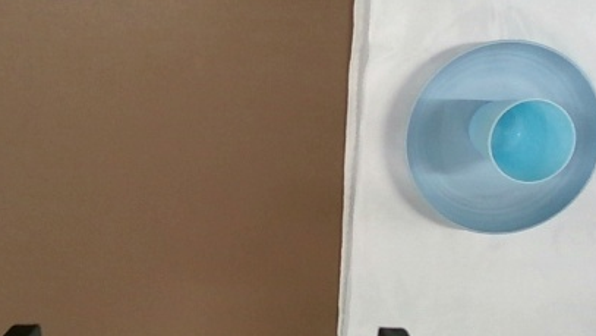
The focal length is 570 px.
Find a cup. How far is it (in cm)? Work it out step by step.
Location: (524, 135)
Opposite edges: (522, 100), (522, 181)
Apparent span = 181 - 100 = 81 px
True span: about 7.7 cm
Depth = focal length * true span / apparent span = 570 * 7.7 / 81 = 54.2 cm
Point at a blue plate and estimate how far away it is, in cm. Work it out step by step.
Location: (456, 179)
Opposite edges: (434, 207), (575, 66)
Apparent span = sqrt((575 - 434)^2 + (207 - 66)^2) = 199 px
True span: about 19.8 cm
Depth = focal length * true span / apparent span = 570 * 19.8 / 199 = 56.7 cm
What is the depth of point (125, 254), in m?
0.634
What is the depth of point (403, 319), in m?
0.632
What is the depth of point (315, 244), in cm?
62.3
